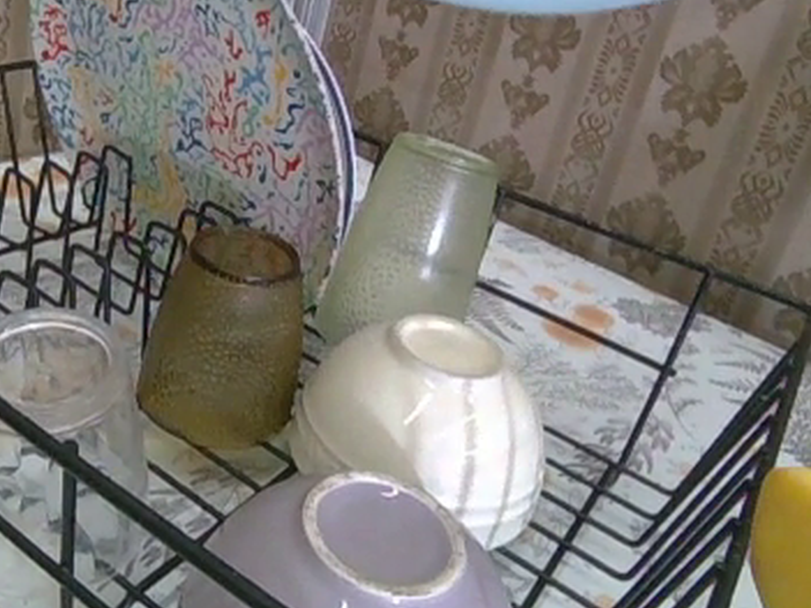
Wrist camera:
The photo shows the lilac bowl at 359,549, relative to the amber cup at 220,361, on the right.
Given the location of the cream bowl at 417,398, the move that brings the amber cup at 220,361 there in camera terms is 80 millimeters to the right, 11 millimeters down and 19 millimeters back.
